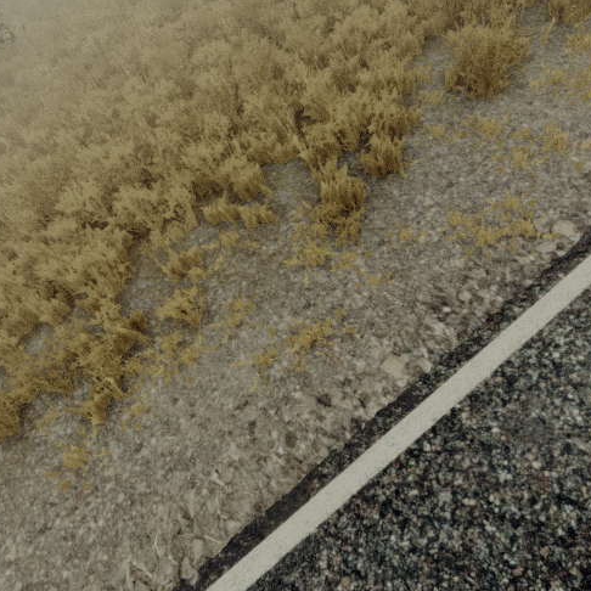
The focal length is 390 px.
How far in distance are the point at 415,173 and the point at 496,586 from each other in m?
3.71

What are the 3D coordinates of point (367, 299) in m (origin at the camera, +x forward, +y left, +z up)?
(3.65, -0.68, -0.04)

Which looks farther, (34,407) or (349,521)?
(34,407)

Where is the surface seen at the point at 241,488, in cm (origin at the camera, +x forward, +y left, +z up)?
(303, 42, -151)

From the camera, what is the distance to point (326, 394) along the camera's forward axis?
3.26 meters

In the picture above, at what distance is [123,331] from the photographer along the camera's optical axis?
3.86 metres

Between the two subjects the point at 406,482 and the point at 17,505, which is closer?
the point at 406,482

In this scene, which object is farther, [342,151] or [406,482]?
[342,151]

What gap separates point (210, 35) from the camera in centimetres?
780

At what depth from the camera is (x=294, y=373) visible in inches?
136

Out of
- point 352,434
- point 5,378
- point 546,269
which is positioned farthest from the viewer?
point 5,378

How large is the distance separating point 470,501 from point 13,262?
6.03 meters

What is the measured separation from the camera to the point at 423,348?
322 centimetres

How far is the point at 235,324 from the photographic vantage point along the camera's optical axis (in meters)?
3.89

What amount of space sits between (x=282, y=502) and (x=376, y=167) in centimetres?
345

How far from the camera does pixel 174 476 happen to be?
3.25 m

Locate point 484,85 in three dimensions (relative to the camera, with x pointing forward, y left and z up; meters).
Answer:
(4.56, -2.21, 2.45)

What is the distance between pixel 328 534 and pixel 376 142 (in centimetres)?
377

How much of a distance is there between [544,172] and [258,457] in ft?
12.6

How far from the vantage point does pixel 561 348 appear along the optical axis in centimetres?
279

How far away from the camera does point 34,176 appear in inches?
249

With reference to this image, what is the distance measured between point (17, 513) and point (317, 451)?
9.16 ft

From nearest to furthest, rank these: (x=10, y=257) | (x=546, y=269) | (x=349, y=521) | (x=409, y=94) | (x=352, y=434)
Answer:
(x=349, y=521), (x=352, y=434), (x=546, y=269), (x=409, y=94), (x=10, y=257)
